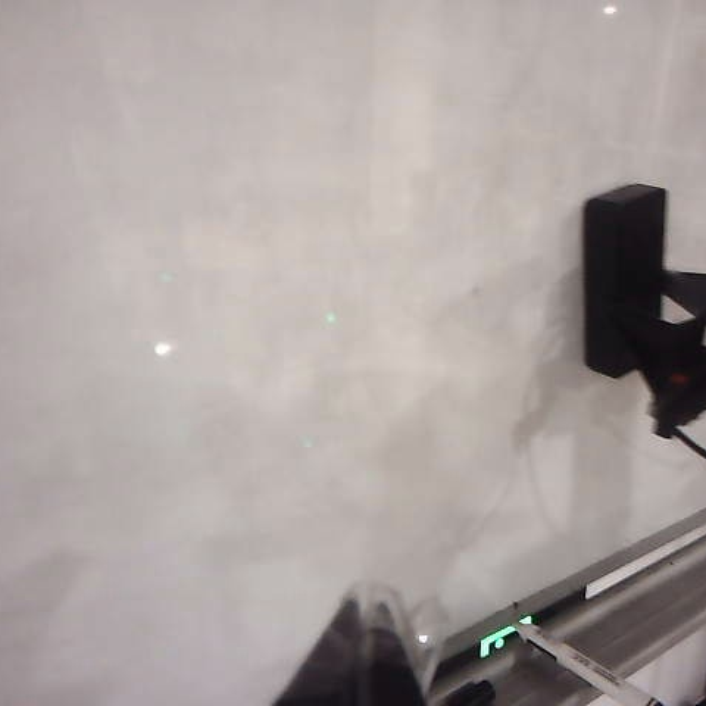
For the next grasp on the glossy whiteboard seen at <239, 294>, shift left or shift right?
left
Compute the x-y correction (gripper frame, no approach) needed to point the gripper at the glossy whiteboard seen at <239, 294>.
82mm to the left; 50mm down
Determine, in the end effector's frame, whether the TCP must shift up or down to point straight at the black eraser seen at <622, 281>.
down
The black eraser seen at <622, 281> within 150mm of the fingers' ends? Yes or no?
no
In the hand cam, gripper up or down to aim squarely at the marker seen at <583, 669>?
down
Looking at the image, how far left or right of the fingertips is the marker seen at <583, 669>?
118mm to the right
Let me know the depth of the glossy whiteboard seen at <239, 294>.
318mm
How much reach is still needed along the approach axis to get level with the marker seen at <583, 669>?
243mm
